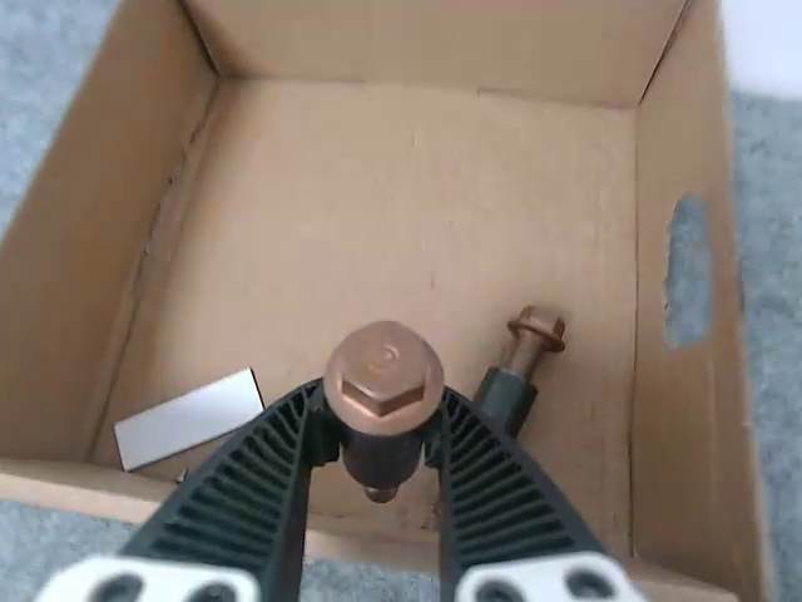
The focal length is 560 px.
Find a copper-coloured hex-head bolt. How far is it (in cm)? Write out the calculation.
Location: (382, 381)
Endpoints: (343, 340), (423, 420)
Span in the image = sqrt((423 - 343)**2 + (420 - 340)**2) = 113 px
Real span ~ 2.2 cm
Distance = focal length * real span / span in the image = 560 * 2.2 / 113 = 10.9 cm
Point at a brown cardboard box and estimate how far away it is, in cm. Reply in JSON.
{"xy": [271, 176], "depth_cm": 23.7}
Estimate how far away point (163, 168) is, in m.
0.228
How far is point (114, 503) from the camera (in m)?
0.128
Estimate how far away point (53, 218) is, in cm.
17.3
